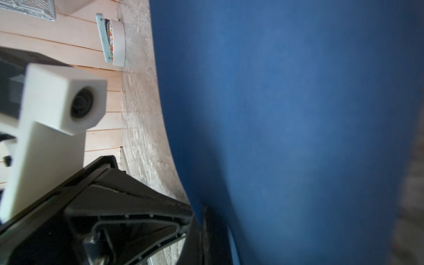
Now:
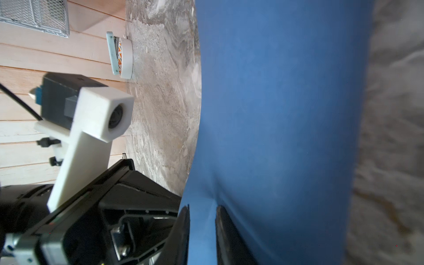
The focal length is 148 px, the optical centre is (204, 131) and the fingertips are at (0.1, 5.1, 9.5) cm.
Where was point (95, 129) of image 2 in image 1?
[52, 117]
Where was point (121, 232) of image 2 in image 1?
[97, 242]
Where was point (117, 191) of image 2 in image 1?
[89, 194]
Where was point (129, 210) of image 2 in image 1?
[104, 216]
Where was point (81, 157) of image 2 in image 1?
[39, 153]
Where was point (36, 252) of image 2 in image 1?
out of view
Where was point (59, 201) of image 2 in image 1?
[14, 209]
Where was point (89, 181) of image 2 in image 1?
[58, 183]
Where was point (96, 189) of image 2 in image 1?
[64, 193]
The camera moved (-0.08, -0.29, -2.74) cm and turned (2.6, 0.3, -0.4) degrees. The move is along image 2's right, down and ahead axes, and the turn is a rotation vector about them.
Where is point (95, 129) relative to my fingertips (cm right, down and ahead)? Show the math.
Same point in image 1: (52, 117)
Lens distortion: small
Corrected for the turn = (52, 117) rotated by (-2.6, -0.3, 0.4) degrees = (51, 123)
Parallax in x = 51 − 95 = -44 px
Pixels from centre = 51 − 204 = -153 px
Depth = (focal length × move right − pixels from centre × move ahead) / parallax = (148 × (-0.08) − (-153) × (-2.74)) / (-44) = (-11.84 − 419.22) / (-44) = -431.06 / (-44) = 9.8 cm
Right of the camera = (x − centre x) × depth / focal length = (95 − 204) × 9.8 / 148 = -7.2 cm
Down from the camera = (y − centre y) × depth / focal length = (129 − 131) × 9.8 / 148 = -0.1 cm
From the fingertips = (right, down, depth) − fingertips = (-7.2, -0.1, 9.8) − (0.1, 5.1, 9.5) = (-7.3, -5.2, 0.3) cm
Between the fingers? no
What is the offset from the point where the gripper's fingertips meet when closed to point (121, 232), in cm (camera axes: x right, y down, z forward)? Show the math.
Same point in image 1: (97, 242)
Lens distortion: small
Corrected for the turn = (97, 242) rotated by (-2.6, -0.3, 0.4) degrees = (91, 253)
Parallax in x = 91 − 121 = -30 px
Pixels from centre = 91 − 204 = -113 px
Depth = (focal length × move right − pixels from centre × move ahead) / parallax = (148 × (-0.08) − (-113) × (-2.74)) / (-30) = (-11.84 − 309.62) / (-30) = -321.46 / (-30) = 10.7 cm
Right of the camera ≈ -6.0 cm
Down from the camera ≈ 6.9 cm
From the fingertips = (right, down, depth) − fingertips = (-6.0, 6.9, 10.7) − (0.1, 5.1, 9.5) = (-6.1, 1.8, 1.2) cm
Between the fingers? no
